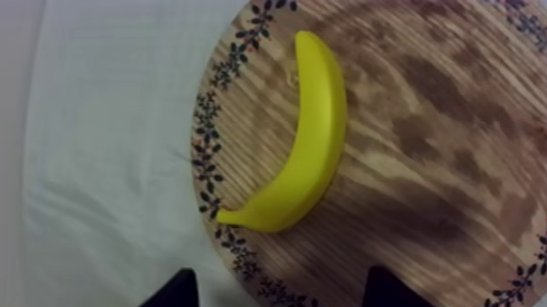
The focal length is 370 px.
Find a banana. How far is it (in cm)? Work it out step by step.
Position in the image: (281, 204)
Edges: (259, 230), (335, 59)
Span in the image = sqrt((335 - 259)**2 + (230 - 59)**2) = 187 px
Real span ~ 13.9 cm
Depth = focal length * real span / span in the image = 370 * 13.9 / 187 = 27.5 cm
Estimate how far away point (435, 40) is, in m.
0.235
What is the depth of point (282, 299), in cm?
29.2
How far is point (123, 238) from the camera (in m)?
0.358
